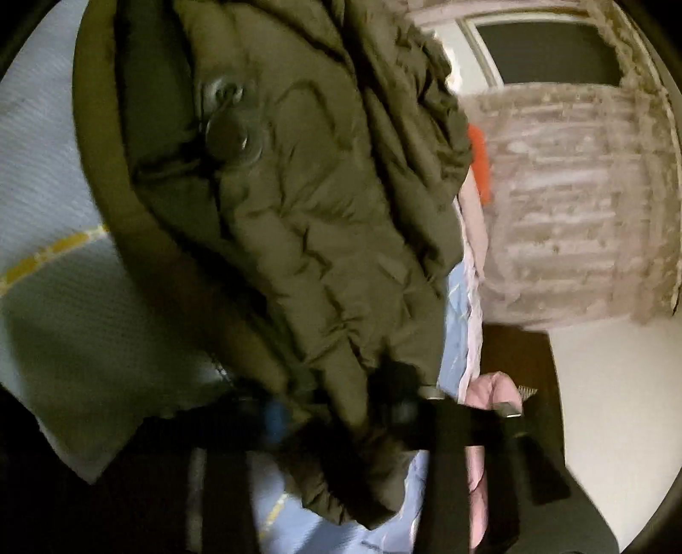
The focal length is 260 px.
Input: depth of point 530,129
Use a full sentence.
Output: In camera coordinates, point 530,129 has a depth of 40.3 in.
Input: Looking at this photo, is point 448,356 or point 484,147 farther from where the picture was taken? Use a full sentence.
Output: Of point 448,356 and point 484,147, the more distant from the viewpoint is point 484,147.
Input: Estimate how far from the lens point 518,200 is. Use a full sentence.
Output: Point 518,200 is at a depth of 49.8 in.
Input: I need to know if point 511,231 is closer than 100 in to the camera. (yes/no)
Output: yes
